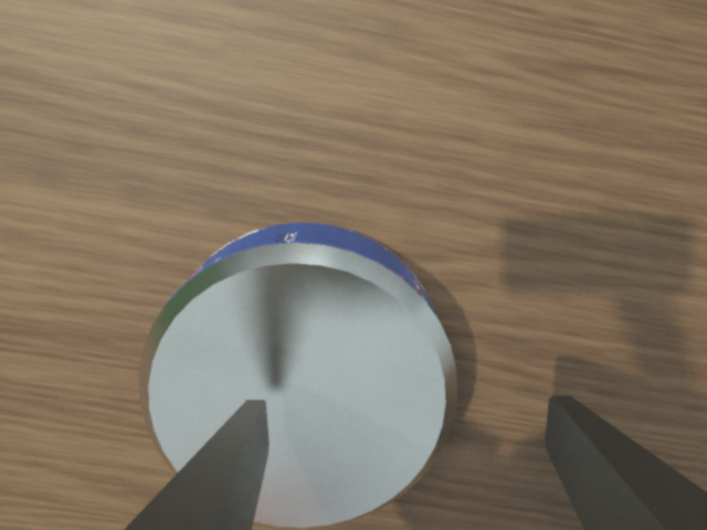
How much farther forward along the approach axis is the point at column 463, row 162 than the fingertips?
5.1 centimetres
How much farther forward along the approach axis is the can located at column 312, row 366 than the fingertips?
1.4 centimetres
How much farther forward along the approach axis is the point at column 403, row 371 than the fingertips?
1.4 centimetres
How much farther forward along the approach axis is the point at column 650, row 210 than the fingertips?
5.2 centimetres
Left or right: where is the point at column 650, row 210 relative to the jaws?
right
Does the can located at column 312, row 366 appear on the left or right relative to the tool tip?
left
